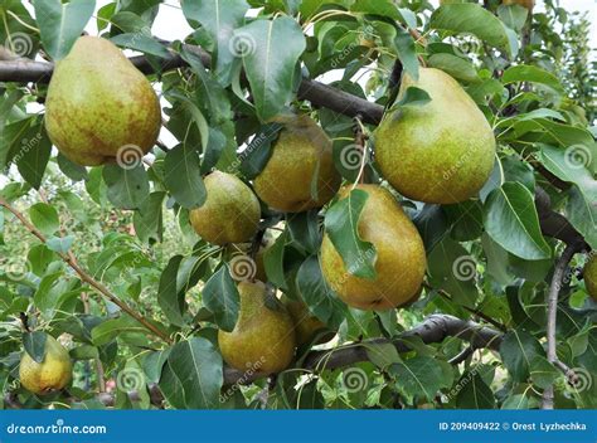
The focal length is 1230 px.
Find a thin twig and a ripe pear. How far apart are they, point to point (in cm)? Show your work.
Thin twig: pixel (554, 314), depth ≈ 90.2 cm
Ripe pear: pixel (436, 142), depth ≈ 81.7 cm
Gap in the image plane ≈ 15.4 cm
Depth gap = 90.2 − 81.7 = 8.5 cm
Distance = √(gap in the image plane² + depth gap²) = √(15.4² + 8.5²) = 17.6 cm
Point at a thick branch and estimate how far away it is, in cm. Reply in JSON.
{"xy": [358, 350], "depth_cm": 105.8}
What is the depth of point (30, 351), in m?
1.133
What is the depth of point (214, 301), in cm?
96.4
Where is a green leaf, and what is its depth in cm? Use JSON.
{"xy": [271, 62], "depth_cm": 77.2}
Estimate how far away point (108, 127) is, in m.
0.803
